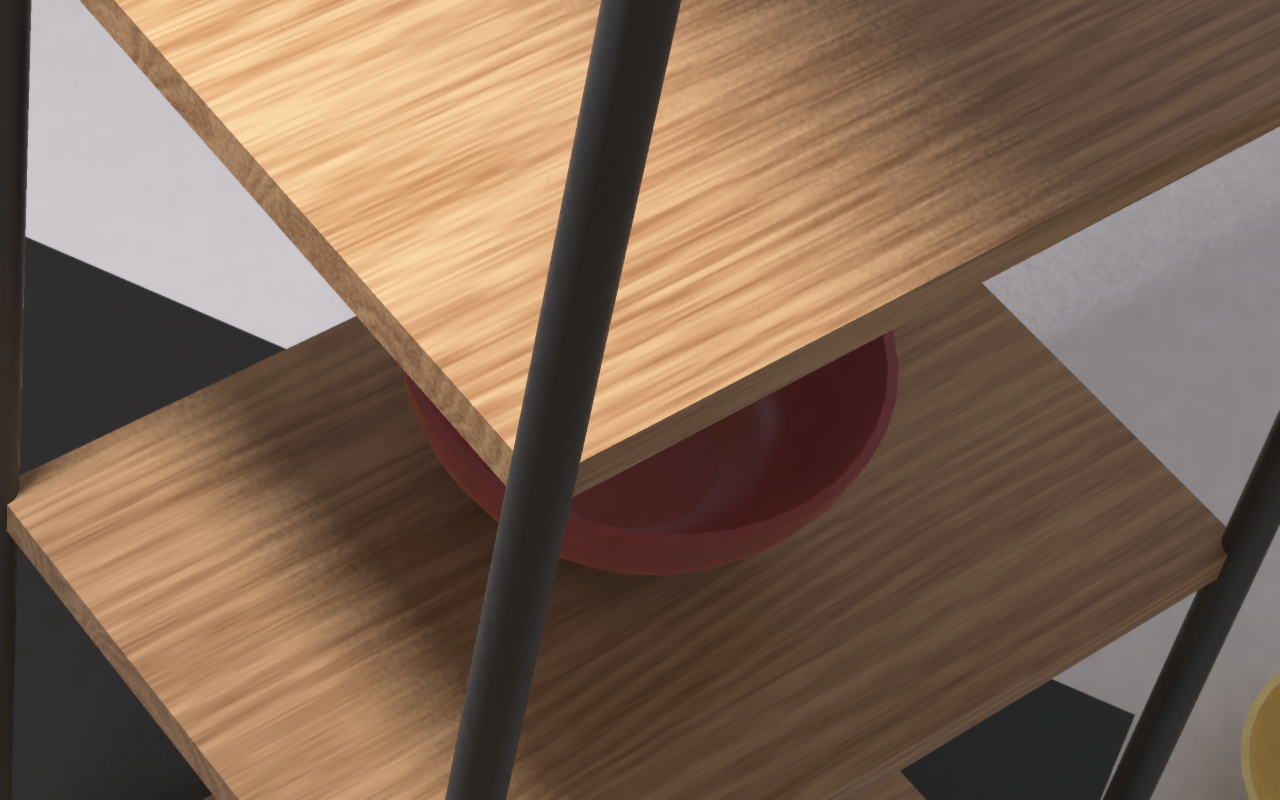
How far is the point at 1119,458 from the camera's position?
1050 millimetres

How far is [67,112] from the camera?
140.2 centimetres

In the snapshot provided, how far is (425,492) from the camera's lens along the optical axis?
3.293 feet

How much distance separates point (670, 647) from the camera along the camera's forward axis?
98.2cm

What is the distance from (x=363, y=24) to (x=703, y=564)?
0.721ft

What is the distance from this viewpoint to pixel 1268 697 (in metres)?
1.261

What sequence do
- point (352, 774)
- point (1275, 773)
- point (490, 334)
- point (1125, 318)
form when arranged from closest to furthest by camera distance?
1. point (490, 334)
2. point (352, 774)
3. point (1275, 773)
4. point (1125, 318)

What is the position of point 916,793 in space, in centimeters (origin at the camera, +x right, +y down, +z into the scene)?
(9.6, 13.7, 124.1)

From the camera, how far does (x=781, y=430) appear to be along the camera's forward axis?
1022mm

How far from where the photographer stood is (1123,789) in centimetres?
112.6

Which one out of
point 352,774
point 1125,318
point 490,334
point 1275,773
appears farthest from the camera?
point 1125,318

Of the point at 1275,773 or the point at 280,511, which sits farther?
the point at 1275,773

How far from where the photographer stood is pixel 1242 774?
1236 millimetres

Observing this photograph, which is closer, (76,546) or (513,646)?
(513,646)

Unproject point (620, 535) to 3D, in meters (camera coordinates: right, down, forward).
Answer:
(-0.005, 0.036, 0.936)

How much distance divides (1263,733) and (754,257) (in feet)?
1.817

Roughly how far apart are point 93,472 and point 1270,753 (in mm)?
480

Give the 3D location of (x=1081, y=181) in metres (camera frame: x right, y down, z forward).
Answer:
(0.099, -0.049, 0.798)

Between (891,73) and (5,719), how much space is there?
0.389 m

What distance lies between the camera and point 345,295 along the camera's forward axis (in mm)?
757

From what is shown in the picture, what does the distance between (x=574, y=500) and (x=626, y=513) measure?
15 mm

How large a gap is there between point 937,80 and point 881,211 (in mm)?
45

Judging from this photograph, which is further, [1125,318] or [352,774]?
[1125,318]
